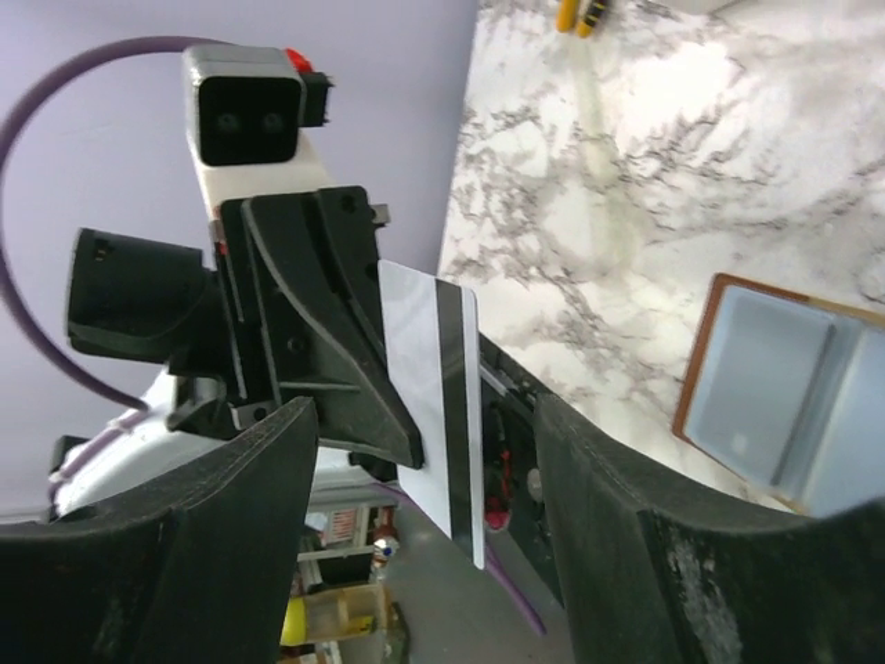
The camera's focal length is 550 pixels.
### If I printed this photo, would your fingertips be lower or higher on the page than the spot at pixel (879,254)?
Lower.

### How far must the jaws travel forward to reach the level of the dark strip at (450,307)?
~1.7 centimeters.

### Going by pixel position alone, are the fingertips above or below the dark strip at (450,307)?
Below.

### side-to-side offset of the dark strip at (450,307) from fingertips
Right 0.7 centimeters.

